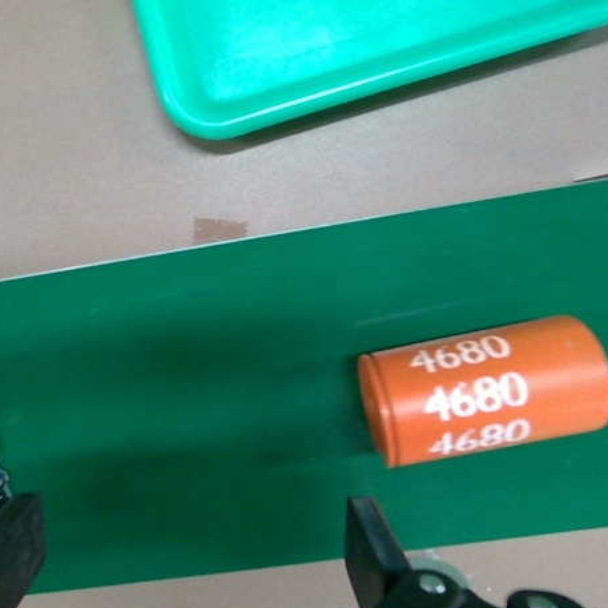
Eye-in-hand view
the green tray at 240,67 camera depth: 27 cm.
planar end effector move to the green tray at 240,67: 2 cm to the right and 18 cm up.
